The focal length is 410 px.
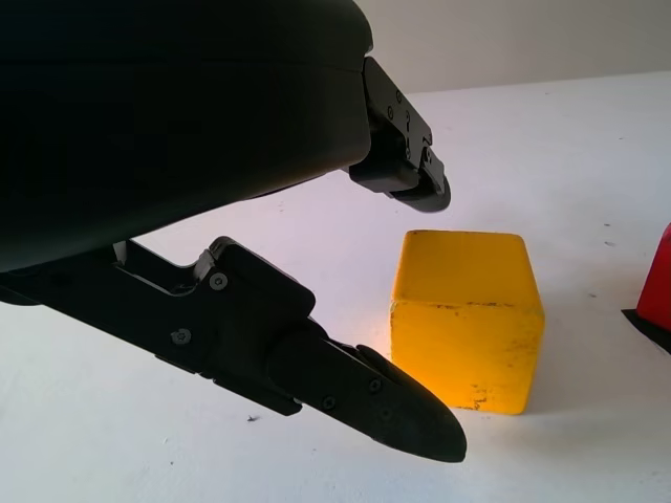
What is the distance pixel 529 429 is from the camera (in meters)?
0.16

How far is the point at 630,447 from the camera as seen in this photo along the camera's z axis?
14.9cm

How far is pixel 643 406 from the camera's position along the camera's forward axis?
6.40 inches

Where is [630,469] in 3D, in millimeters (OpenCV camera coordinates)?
(104, 78, 143)

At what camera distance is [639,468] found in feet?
0.47

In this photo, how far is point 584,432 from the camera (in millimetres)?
157

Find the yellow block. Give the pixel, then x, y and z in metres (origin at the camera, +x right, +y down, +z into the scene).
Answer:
(467, 321), at (0.045, 0.025, 0.139)

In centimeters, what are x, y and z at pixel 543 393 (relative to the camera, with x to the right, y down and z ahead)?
(8.9, 6.2, 17.4)

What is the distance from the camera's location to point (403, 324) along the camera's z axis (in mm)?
145

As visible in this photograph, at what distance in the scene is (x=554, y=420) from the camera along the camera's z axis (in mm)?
163

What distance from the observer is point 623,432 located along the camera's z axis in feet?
0.51
